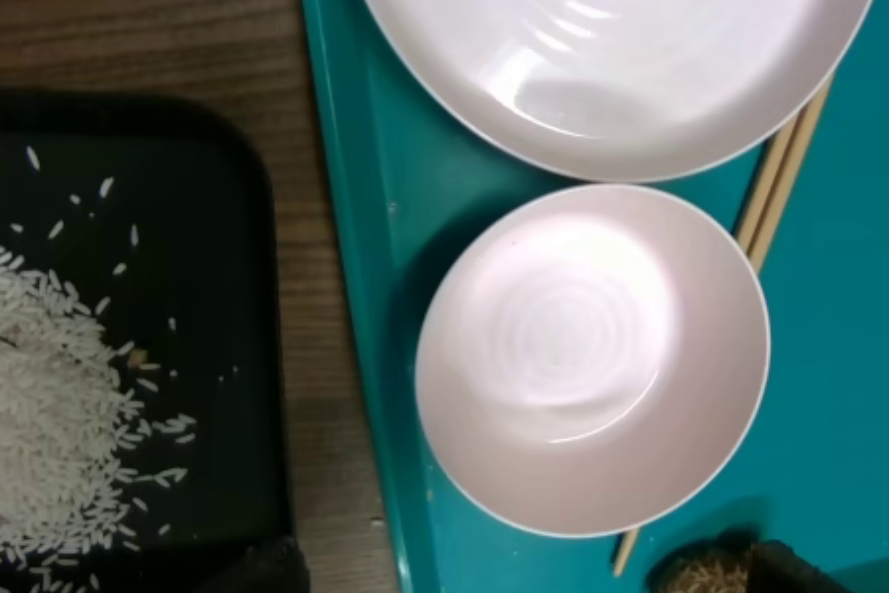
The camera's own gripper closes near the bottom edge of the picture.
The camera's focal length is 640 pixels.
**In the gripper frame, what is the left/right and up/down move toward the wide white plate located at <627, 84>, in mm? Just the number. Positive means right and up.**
[35, 55]

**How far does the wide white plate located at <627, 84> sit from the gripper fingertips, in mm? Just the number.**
185

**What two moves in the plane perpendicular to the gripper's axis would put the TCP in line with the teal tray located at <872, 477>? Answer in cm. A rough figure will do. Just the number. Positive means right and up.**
[17, -12]

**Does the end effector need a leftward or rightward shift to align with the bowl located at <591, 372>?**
right

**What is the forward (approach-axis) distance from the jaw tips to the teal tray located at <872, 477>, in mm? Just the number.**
179

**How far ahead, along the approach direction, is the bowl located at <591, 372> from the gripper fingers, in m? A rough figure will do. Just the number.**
0.15

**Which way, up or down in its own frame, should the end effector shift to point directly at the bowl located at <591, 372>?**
down

